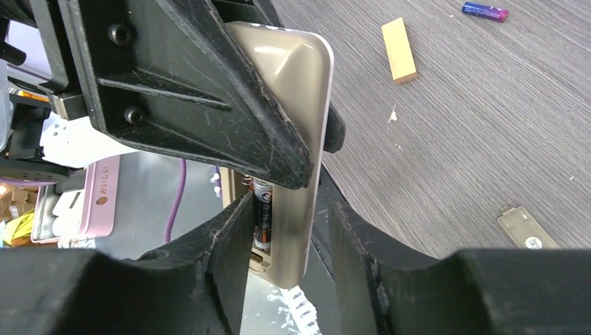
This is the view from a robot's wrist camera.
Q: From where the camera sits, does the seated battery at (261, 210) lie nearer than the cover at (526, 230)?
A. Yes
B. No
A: A. Yes
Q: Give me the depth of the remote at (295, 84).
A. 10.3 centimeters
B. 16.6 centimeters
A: A. 10.3 centimeters
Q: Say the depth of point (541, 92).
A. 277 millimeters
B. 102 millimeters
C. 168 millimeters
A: A. 277 millimeters
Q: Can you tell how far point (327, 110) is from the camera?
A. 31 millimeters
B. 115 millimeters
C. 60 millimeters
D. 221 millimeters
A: B. 115 millimeters
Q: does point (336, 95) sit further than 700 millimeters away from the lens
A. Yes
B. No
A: B. No
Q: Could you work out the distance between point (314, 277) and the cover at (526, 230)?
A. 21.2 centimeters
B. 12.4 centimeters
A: A. 21.2 centimeters
